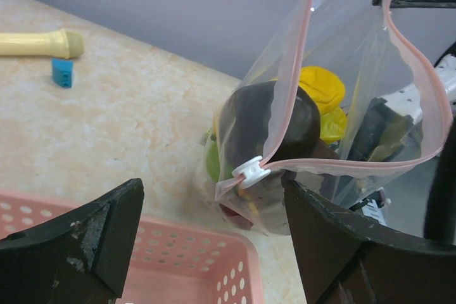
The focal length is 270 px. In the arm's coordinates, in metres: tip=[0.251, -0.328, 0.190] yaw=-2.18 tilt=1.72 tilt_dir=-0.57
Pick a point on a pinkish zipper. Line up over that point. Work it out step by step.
Pinkish zipper: pixel (422, 71)
Spot straight below the gripper: below the image
Error right in the image ≈ 0.104 m
Error up in the image ≈ 0.050 m
Image right, in the arm's axes = (cos(yaw), sin(yaw)) = (cos(-2.18), sin(-2.18)) = (-0.572, -0.820)
Image up, in the arm's axes = (-sin(yaw), cos(yaw)) = (0.820, -0.572)
Move = error right × image right + error up × image up = 0.104 × (-0.572, -0.820) + 0.050 × (0.820, -0.572) = (-0.018, -0.114) m
Target = tip + move = (0.251, -0.328) + (-0.018, -0.114) = (0.233, -0.442) m
Distance to move = √((-0.018)² + (-0.114)²) = 0.115 m
Already lined up (within 0.02 m)? 0.115 ≥ 0.02, so no
